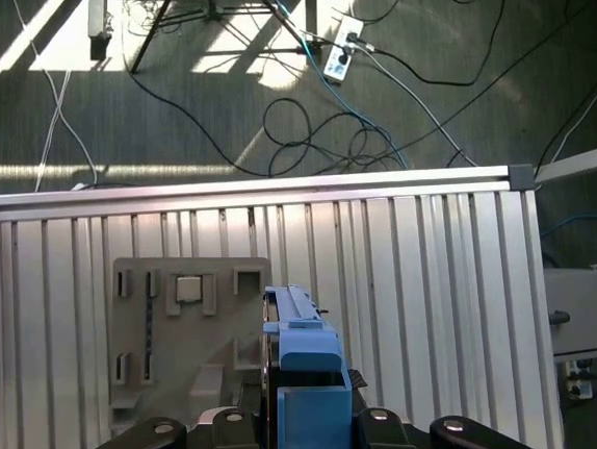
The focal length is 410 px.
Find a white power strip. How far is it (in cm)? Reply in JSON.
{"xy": [338, 63], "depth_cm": 146.1}
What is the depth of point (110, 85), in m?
1.420
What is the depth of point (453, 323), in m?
0.582
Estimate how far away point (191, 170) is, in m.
1.416
